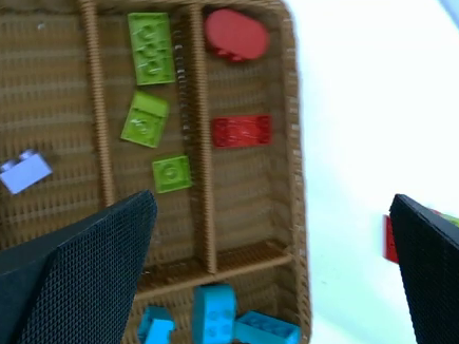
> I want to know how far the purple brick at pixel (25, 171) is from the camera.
33.0 cm
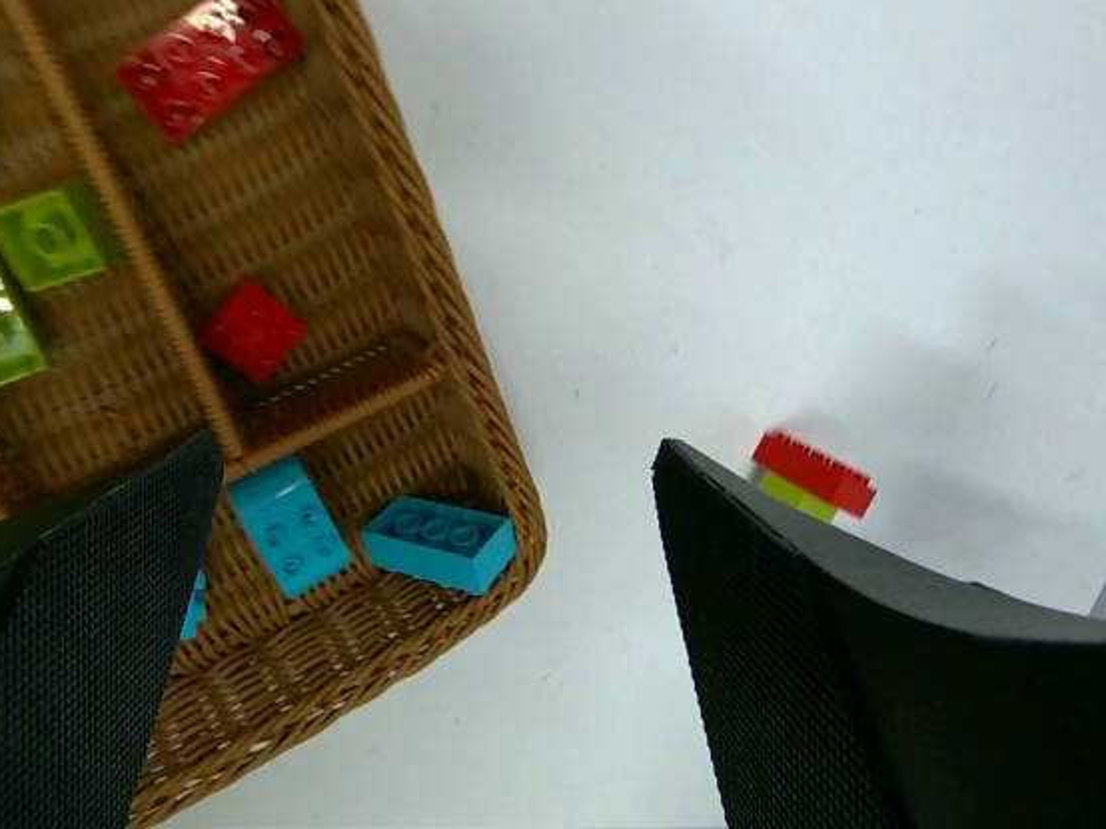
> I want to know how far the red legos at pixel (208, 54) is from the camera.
28.7 cm
